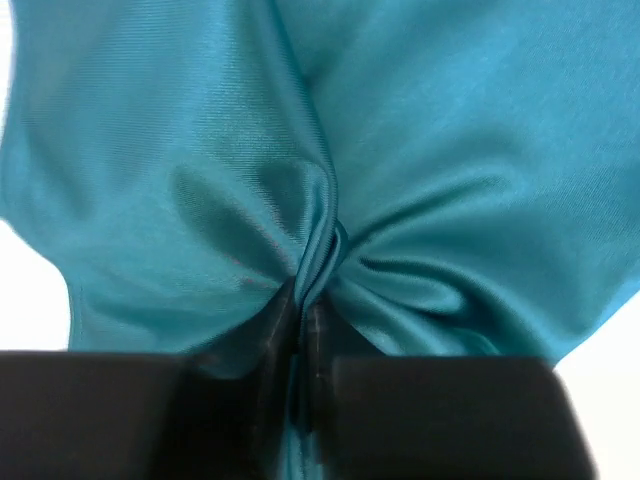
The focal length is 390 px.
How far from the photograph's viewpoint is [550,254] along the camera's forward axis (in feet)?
0.470

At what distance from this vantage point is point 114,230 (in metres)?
0.145

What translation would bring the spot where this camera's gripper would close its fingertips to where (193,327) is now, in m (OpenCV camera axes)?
(-0.045, 0.016, 0.008)

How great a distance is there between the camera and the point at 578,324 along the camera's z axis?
0.492ft

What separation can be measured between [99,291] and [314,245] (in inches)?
3.86

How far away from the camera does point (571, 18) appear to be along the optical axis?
120mm

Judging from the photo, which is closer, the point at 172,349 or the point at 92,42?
the point at 92,42

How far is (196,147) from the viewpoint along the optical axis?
131mm

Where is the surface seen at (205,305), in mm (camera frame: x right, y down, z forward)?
(-46, 24, 156)

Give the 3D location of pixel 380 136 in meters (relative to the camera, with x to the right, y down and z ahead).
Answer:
(0.021, -0.037, 0.134)

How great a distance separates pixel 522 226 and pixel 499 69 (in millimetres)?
54

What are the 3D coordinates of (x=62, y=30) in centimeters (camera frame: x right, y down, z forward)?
(-8.6, -7.2, 13.0)

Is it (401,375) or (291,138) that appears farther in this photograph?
(291,138)

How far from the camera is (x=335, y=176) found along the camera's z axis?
13.8 cm

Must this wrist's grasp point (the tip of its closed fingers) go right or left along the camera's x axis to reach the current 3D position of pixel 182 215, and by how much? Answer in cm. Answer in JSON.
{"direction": "left", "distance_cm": 4.3}

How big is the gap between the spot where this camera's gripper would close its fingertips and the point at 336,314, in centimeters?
4.6

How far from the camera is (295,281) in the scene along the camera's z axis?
0.132 metres

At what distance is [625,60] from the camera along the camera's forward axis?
0.122m

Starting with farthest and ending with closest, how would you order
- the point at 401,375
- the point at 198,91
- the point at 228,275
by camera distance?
the point at 228,275, the point at 198,91, the point at 401,375

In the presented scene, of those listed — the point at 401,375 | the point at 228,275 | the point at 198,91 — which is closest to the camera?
the point at 401,375

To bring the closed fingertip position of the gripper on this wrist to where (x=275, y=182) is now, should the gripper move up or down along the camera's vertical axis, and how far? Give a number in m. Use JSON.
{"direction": "up", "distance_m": 0.038}

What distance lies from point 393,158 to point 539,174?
0.168 ft

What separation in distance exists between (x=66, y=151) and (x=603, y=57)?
185 mm

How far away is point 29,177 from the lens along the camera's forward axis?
14.9cm

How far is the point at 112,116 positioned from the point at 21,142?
0.135 ft

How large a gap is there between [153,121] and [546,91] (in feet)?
0.430

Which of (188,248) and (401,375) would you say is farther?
(188,248)
